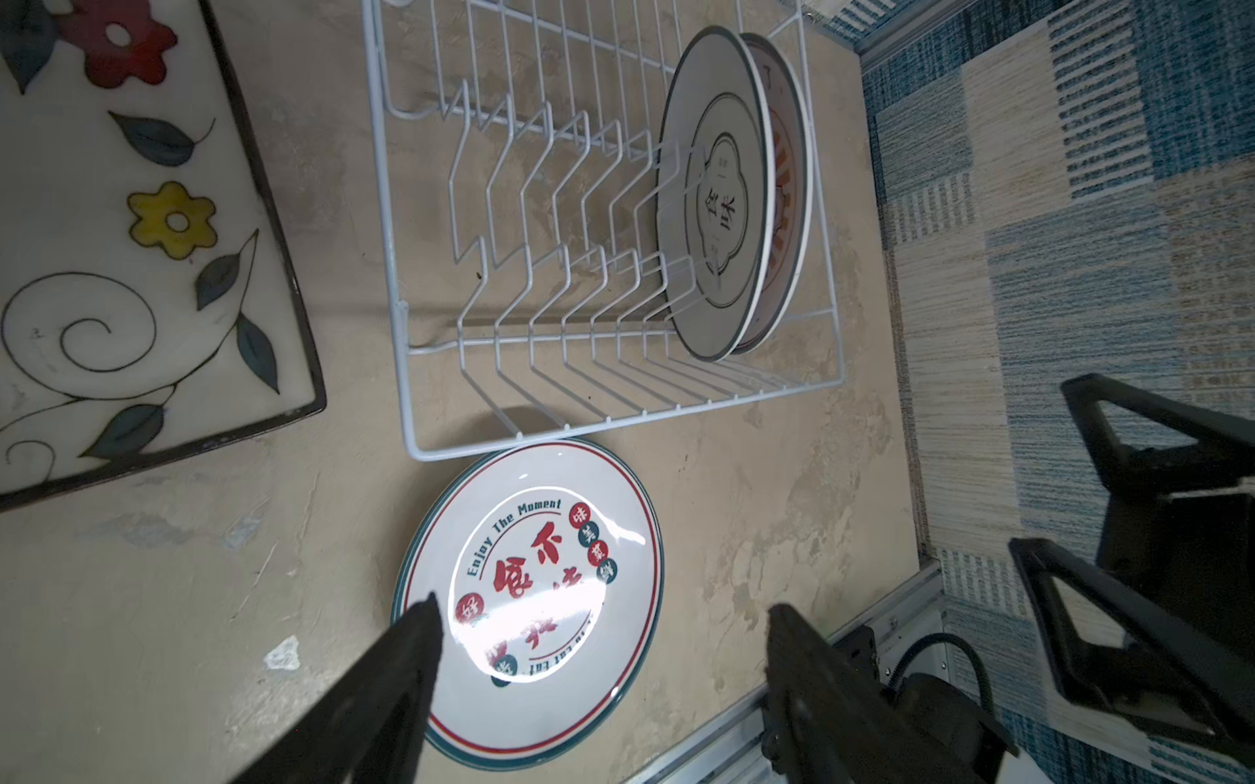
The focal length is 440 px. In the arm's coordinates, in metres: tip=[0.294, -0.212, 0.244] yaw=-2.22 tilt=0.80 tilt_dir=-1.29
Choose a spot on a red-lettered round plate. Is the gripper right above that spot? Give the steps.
Red-lettered round plate: pixel (533, 556)
Spot straight below the gripper: (425, 517)
Error right in the picture ~ 0.077 m
Error up in the picture ~ -0.033 m
Picture right, in the arm's axes = (cos(yaw), sin(yaw)) = (cos(-2.22), sin(-2.22)) = (-0.605, -0.797)
Picture up, in the arm's axes = (-sin(yaw), cos(yaw)) = (0.797, -0.605)
Move = error right * picture right + error up * picture up = 0.077 * (-0.605, -0.797) + (-0.033) * (0.797, -0.605) = (-0.073, -0.041) m
Goal = tip + move = (0.294, -0.212) + (-0.073, -0.041) = (0.221, -0.253) m
Length of the move = sqrt((-0.073)**2 + (-0.041)**2) = 0.084 m
Lined up (within 0.02 m)? 0.084 >= 0.02, so no
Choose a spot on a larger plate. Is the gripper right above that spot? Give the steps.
Larger plate: pixel (716, 202)
Spot straight below the gripper: (425, 517)
Error right in the picture ~ 0.173 m
Error up in the picture ~ 0.198 m
Picture right, in the arm's axes = (cos(yaw), sin(yaw)) = (cos(-2.22), sin(-2.22)) = (-0.605, -0.797)
Picture up, in the arm's axes = (-sin(yaw), cos(yaw)) = (0.797, -0.605)
Move = error right * picture right + error up * picture up = 0.173 * (-0.605, -0.797) + 0.198 * (0.797, -0.605) = (0.053, -0.258) m
Goal = tip + move = (0.294, -0.212) + (0.053, -0.258) = (0.347, -0.470) m
Length of the move = sqrt(0.053**2 + (-0.258)**2) = 0.263 m
Lined up (within 0.02 m)? 0.263 >= 0.02, so no
